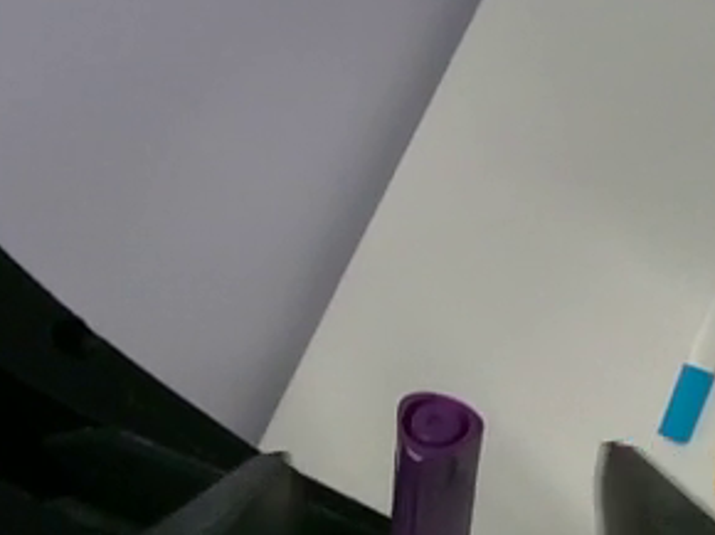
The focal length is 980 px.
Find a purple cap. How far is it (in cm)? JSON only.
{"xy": [440, 430], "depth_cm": 13.2}
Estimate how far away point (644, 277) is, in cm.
42.2
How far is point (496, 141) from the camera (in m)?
0.54
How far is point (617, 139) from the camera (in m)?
0.46
